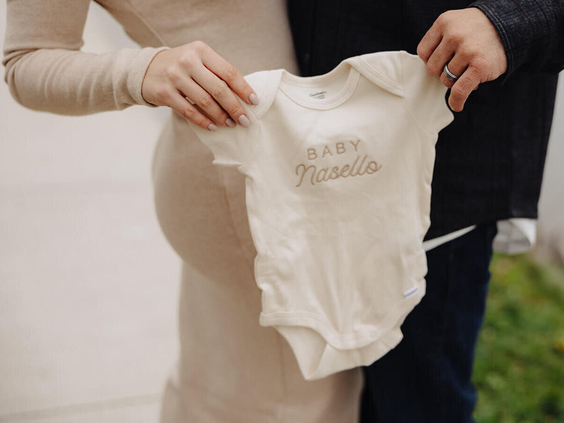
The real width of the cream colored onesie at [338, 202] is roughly 0.242 m.
